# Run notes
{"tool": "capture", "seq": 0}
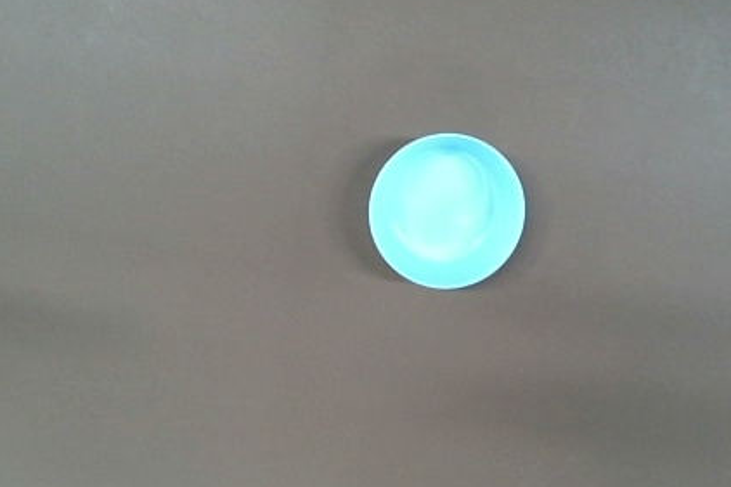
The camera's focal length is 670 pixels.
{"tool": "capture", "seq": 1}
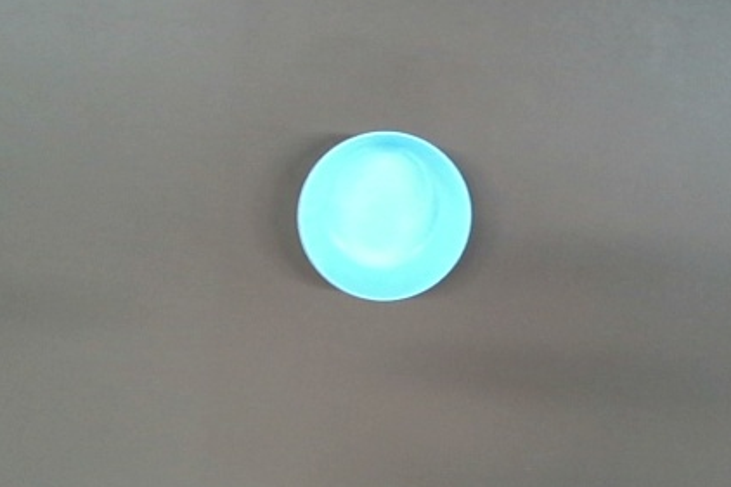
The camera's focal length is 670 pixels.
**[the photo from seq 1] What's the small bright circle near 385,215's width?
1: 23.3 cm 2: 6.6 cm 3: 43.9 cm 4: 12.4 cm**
4

